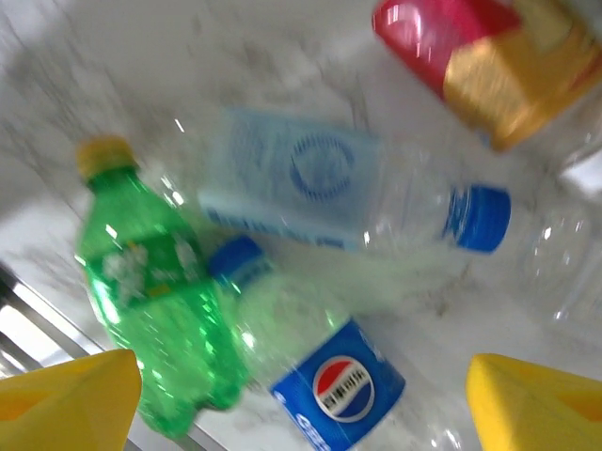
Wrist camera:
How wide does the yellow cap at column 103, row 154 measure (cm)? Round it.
2
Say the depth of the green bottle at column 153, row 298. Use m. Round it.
0.18
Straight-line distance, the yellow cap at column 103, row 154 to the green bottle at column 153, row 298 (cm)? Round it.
9
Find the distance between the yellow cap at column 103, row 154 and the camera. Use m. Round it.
0.20
